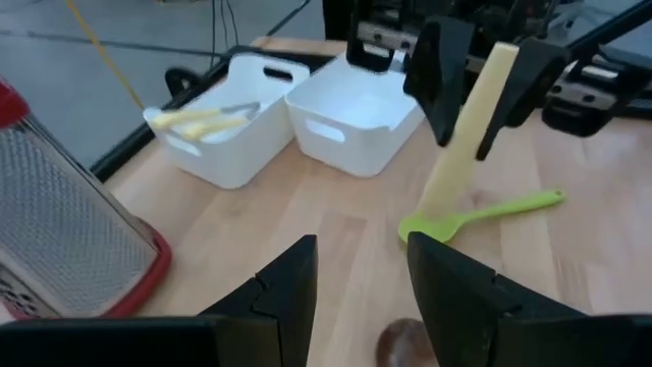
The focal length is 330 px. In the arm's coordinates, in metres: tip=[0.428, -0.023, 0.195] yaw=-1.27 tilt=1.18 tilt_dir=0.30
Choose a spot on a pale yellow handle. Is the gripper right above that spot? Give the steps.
Pale yellow handle: at (202, 128)
Spot straight below the gripper: below the image
Gap right in the image ~ -0.147 m
Gap up in the image ~ 0.237 m
Image right, in the arm's axes = (cos(yaw), sin(yaw)) = (cos(-1.27), sin(-1.27)) = (0.296, -0.955)
Image up, in the arm's axes = (-sin(yaw), cos(yaw)) = (0.955, 0.296)
Move = gap right * image right + gap up * image up = -0.147 * (0.296, -0.955) + 0.237 * (0.955, 0.296) = (0.183, 0.211) m
New position = tip + move = (0.428, -0.023) + (0.183, 0.211) = (0.611, 0.188) m
Distance to move = sqrt(0.183**2 + 0.211**2) = 0.279 m
Lined up (within 0.02 m)? 0.279 >= 0.02, so no
